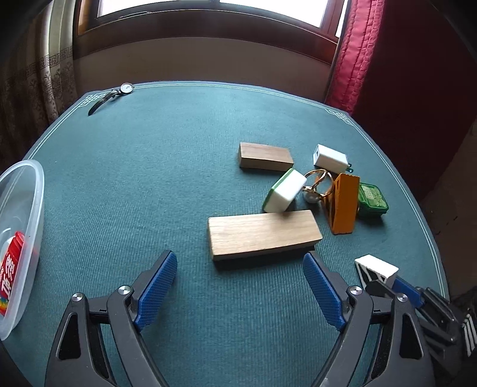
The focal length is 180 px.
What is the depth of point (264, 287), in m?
0.120
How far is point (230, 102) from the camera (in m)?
0.297
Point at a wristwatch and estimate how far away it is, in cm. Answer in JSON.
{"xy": [126, 87], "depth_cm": 28.5}
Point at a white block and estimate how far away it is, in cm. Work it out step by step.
Location: (283, 191)
Edges: (273, 185), (292, 200)
Size in the image = √((292 − 273)² + (200 − 185)²) = 24 px
True size ≈ 1.9 cm
Distance = focal length × true size / size in the image = 180 × 1.9 / 24 = 14.2 cm
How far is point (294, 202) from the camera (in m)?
0.174
